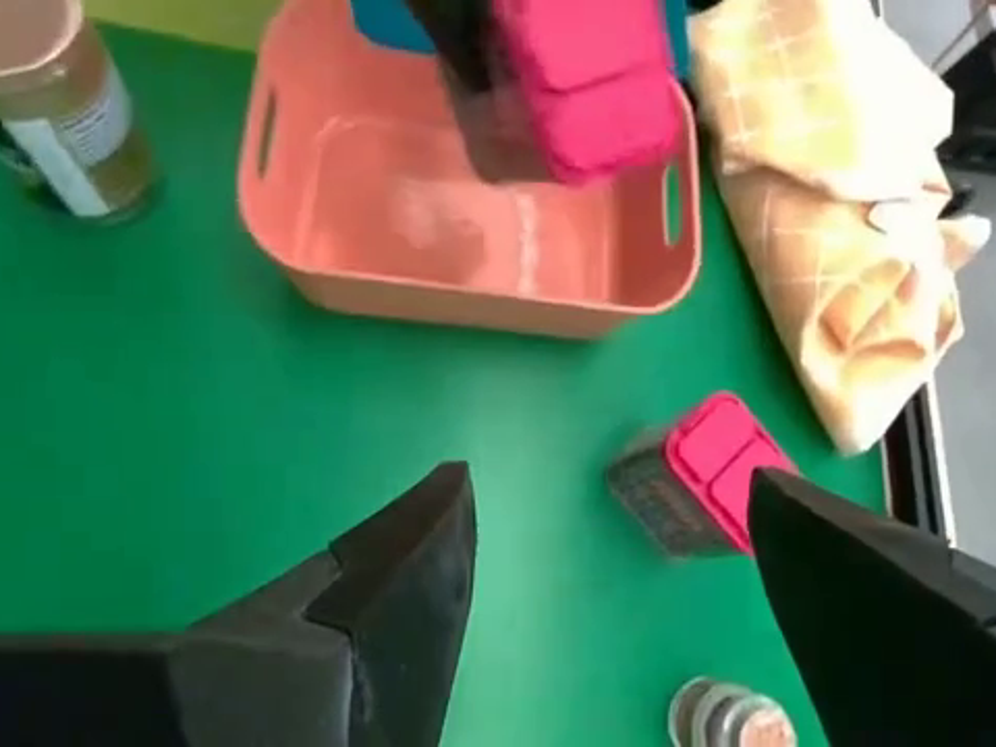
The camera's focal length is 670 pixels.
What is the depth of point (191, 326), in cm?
32.5
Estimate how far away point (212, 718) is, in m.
0.038
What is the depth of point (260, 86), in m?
0.282
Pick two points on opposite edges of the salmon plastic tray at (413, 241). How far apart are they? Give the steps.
Real size ~ 21.0 cm
Edge pixels: (243, 136), (699, 227)
Size in pixels = sqrt((699 - 243)**2 + (227 - 136)**2) = 465 px
